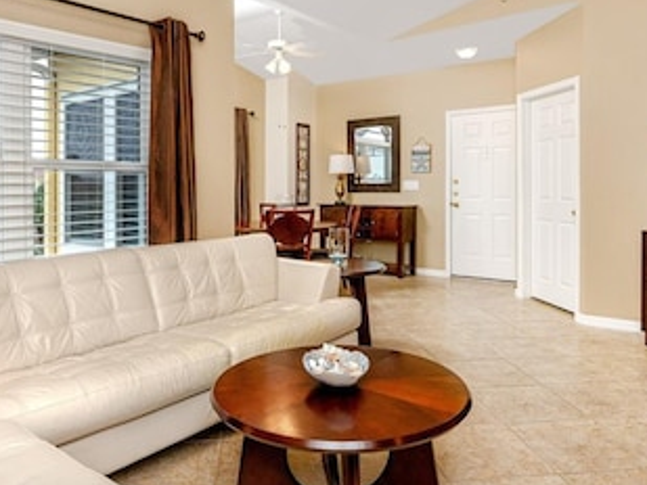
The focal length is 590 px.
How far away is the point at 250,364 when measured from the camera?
214cm

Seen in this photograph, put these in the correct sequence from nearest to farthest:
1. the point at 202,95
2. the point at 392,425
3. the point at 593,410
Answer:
the point at 392,425, the point at 593,410, the point at 202,95

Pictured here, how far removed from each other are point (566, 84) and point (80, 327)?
14.0 ft

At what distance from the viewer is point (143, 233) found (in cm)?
363

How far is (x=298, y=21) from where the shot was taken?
18.6ft

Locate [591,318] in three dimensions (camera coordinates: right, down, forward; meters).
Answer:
(2.06, 0.60, 4.78)

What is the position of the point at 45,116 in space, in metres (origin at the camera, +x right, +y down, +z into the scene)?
(-1.50, -0.68, 3.06)

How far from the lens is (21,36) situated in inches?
113

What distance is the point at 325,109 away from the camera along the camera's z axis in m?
7.99

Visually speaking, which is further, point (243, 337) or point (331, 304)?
point (331, 304)

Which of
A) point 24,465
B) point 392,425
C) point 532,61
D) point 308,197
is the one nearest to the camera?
point 24,465

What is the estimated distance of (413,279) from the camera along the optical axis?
23.5 ft

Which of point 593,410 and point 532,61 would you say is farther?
point 532,61

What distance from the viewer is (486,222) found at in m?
6.94

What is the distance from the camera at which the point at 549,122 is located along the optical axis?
5.48 m

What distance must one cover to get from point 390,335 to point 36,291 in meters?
2.74

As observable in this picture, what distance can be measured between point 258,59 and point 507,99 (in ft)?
9.29

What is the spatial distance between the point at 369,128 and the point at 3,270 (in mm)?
5797

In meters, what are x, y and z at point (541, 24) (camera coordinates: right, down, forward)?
(1.87, -1.90, 5.36)

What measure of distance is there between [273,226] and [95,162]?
2124mm

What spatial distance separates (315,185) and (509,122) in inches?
101

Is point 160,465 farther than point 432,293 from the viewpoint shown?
No

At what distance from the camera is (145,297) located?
2796 mm
